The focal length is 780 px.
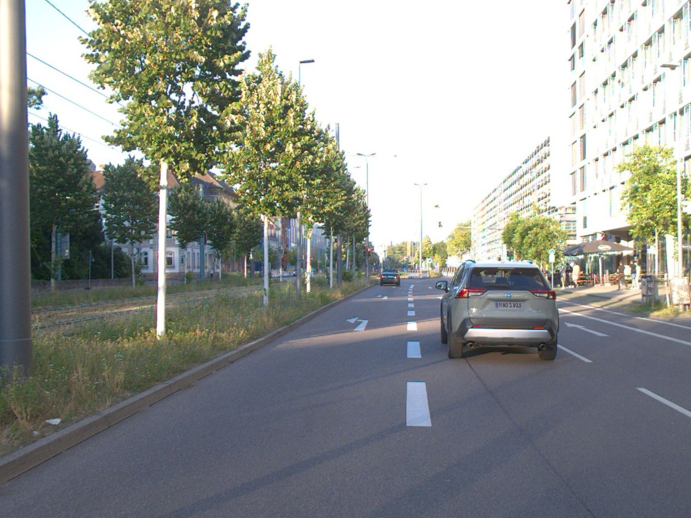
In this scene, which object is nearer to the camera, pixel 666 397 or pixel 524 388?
pixel 666 397

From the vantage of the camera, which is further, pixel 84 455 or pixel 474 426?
pixel 474 426

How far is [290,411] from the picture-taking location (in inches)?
321

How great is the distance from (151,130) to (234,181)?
10.1m

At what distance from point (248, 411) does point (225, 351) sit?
4828mm

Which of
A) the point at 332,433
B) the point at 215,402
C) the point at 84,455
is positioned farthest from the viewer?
the point at 215,402

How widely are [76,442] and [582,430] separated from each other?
458 cm

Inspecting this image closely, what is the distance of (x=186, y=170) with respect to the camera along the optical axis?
13.5 meters

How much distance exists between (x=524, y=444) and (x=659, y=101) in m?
49.5

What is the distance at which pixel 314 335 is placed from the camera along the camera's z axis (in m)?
17.4

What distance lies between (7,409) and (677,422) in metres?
6.44

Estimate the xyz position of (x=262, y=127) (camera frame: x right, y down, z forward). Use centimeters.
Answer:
(-238, -358, 2228)

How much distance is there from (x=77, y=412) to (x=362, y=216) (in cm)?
4603

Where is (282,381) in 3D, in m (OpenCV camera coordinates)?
(-0.84, 1.56, 10.36)

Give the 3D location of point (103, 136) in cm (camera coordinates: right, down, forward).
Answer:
(-408, -196, 1323)

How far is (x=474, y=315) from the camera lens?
1206cm

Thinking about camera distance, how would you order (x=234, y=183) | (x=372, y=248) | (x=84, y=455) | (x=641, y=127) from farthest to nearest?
(x=372, y=248)
(x=641, y=127)
(x=234, y=183)
(x=84, y=455)

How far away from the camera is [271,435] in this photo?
703 cm

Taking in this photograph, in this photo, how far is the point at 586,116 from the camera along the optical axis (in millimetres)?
78609

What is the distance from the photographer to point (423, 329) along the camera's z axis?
760 inches

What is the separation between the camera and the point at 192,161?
1319 centimetres

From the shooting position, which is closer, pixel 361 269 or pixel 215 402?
pixel 215 402

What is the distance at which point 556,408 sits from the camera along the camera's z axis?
8547mm
